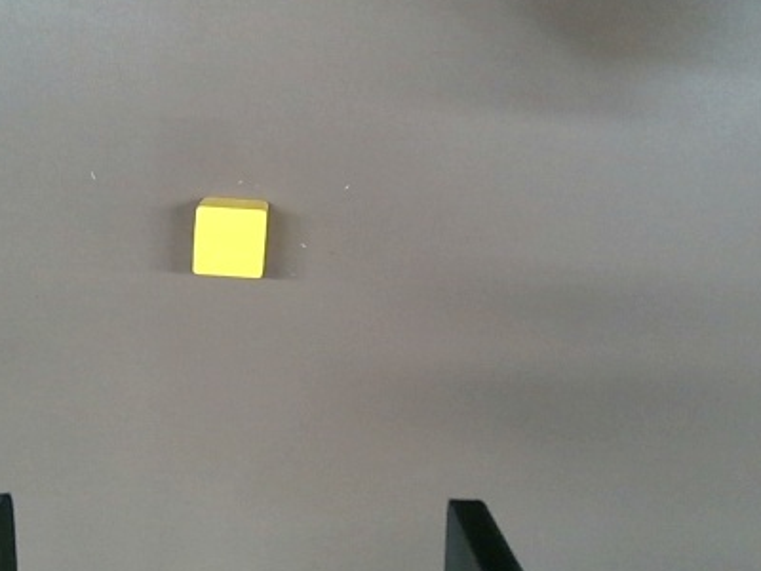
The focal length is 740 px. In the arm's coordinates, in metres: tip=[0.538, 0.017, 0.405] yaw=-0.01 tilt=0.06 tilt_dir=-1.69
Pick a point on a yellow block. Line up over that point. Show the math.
Yellow block: pixel (229, 233)
Going straight down, the gripper lands at: (270, 233)
Error right in the picture ≈ -0.028 m
Error up in the picture ≈ 0.009 m
Picture right, in the arm's axes = (cos(yaw), sin(yaw)) = (cos(-0.01), sin(-0.01)) = (1.000, -0.010)
Picture up, in the arm's axes = (-sin(yaw), cos(yaw)) = (0.010, 1.000)
Move = error right * picture right + error up * picture up = -0.028 * (1.000, -0.010) + 0.009 * (0.010, 1.000) = (-0.028, 0.009) m
New position = tip + move = (0.538, 0.017) + (-0.028, 0.009) = (0.510, 0.026) m
Length of the move = sqrt((-0.028)^2 + 0.009^2) = 0.029 m
Already lined up (within 0.02 m)? 0.029 >= 0.02, so no
